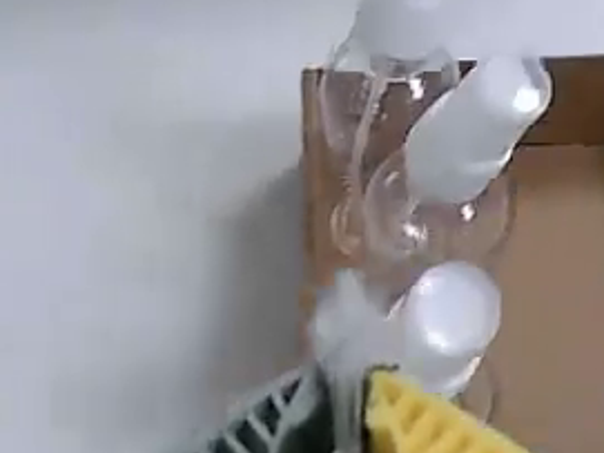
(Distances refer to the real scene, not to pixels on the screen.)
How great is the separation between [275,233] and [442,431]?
0.277 meters

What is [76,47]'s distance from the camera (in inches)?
17.59

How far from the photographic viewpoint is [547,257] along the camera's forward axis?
1.198 feet

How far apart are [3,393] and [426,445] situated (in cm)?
28.6

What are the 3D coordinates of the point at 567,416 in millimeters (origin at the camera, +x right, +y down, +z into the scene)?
(90, 65, 338)

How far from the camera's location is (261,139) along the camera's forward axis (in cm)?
41.4

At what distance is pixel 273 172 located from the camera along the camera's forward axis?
15.96 inches

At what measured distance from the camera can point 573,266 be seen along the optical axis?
1.190 ft

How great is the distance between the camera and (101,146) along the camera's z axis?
1.380 feet

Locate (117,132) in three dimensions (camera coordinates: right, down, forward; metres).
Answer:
(-0.076, -0.039, 0.424)

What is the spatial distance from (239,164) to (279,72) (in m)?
0.047

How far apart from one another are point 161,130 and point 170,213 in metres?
0.040

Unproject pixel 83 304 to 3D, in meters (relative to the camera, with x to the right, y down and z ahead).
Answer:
(-0.081, 0.029, 0.388)

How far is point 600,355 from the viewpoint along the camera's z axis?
1.138 ft

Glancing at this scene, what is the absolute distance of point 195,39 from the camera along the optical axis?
44.3cm

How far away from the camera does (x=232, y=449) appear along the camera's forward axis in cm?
11.3

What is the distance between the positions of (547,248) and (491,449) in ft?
0.869
